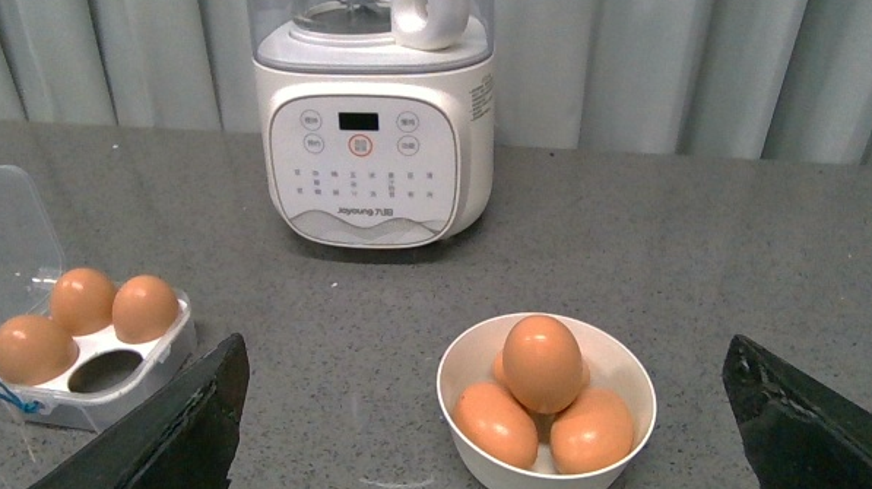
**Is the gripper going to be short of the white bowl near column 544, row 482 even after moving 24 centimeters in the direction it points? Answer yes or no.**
No

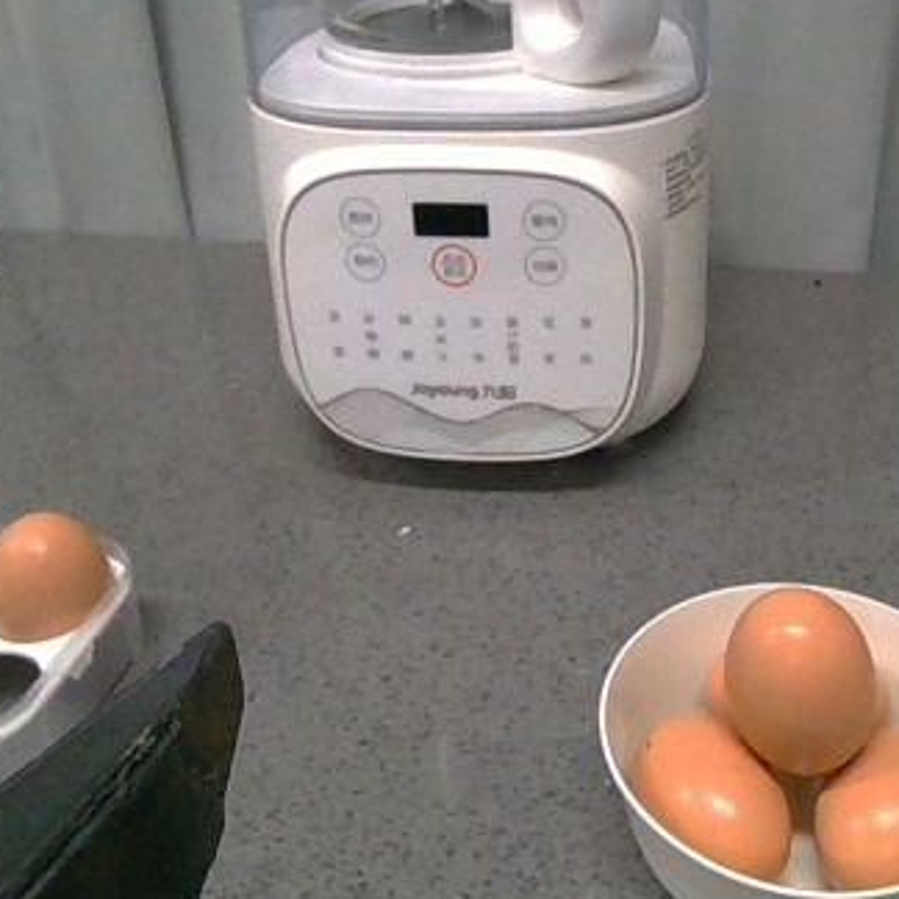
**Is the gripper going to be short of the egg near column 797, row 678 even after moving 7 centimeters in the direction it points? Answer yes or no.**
Yes

